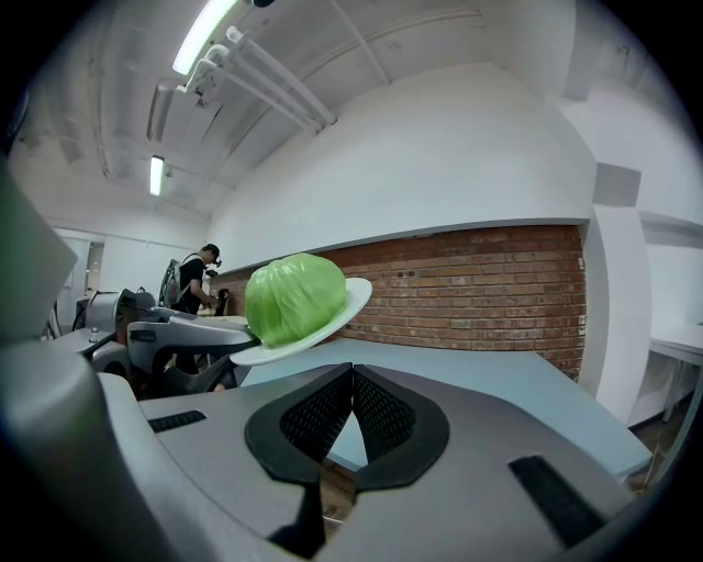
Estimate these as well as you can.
(1) What is the Euclidean distance between the spot at (489, 257) and the table @ (494, 384)? Round it. Reply in plain English.
Solution: The distance from the spot at (489, 257) to the table @ (494, 384) is 62 cm.
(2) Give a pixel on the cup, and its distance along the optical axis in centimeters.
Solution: I can't spot any cup.
(3) What is the depth value of the cabbage? Round it. Reply in plain English.
Solution: The distance from the camera to the cabbage comes out to 10 cm.
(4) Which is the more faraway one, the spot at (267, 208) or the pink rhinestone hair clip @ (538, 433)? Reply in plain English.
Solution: The camera can't see the pink rhinestone hair clip from here.
